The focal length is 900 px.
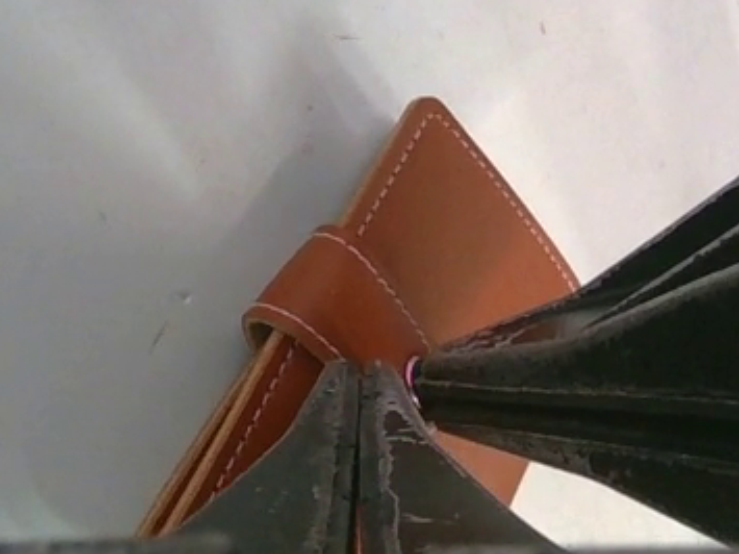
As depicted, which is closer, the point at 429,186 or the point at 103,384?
the point at 103,384

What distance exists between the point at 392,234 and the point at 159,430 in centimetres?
5.8

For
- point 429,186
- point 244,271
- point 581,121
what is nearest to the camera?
point 244,271

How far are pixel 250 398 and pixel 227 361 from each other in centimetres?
1.3

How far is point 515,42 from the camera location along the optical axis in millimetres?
227

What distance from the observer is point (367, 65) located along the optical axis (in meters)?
0.186

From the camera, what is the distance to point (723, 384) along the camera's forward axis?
0.103m

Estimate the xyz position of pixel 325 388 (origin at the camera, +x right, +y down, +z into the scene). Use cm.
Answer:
(-0.6, 1.6, 12.9)

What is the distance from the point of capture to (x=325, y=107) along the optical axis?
0.177 meters

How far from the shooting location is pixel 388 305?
0.551ft

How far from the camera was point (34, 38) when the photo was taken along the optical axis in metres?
0.132

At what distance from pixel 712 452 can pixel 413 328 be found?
2.87 inches

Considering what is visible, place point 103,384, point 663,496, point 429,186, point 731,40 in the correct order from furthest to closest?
point 731,40 > point 429,186 > point 103,384 > point 663,496

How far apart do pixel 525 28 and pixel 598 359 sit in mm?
135

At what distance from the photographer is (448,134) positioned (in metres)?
0.190

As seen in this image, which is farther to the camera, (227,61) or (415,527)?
(227,61)

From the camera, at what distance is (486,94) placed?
21.7 cm

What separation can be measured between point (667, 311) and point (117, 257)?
3.29 inches

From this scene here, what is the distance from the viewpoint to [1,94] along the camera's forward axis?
5.05 inches

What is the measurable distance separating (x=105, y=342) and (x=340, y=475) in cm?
6.0

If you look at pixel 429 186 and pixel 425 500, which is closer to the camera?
pixel 425 500

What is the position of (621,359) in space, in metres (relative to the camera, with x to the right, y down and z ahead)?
(0.033, 0.011, 0.116)

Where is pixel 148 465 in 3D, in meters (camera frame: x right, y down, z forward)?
(-0.036, 0.031, 0.145)
